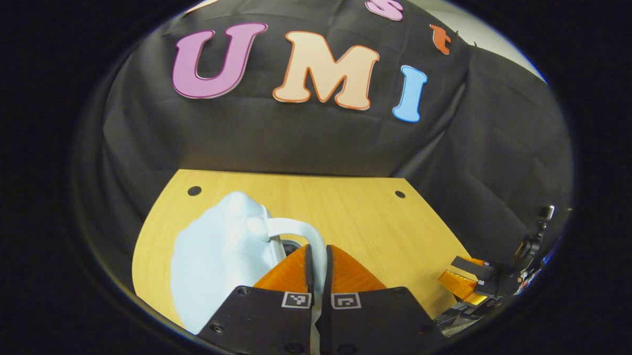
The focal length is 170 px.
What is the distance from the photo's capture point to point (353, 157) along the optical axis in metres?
0.683

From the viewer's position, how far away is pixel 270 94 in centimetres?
43.6

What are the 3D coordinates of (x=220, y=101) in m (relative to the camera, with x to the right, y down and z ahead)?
(-0.295, -0.262, 0.404)

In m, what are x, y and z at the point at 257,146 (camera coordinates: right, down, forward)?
(-0.205, -0.124, 0.557)

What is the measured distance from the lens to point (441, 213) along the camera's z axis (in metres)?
0.820

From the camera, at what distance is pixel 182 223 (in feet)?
1.169

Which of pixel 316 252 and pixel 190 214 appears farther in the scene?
pixel 190 214

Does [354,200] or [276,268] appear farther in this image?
[354,200]

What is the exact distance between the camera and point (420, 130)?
65.7 centimetres

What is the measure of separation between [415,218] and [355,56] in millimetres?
703

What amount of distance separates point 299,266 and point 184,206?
0.516m

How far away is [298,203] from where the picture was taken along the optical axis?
543mm

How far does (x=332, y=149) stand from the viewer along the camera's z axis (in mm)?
634

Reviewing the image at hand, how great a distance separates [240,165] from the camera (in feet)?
1.972

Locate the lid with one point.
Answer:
(217, 258)

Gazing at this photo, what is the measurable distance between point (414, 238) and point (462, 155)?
641 millimetres

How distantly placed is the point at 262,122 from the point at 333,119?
238 millimetres

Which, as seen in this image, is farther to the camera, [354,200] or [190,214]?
[354,200]
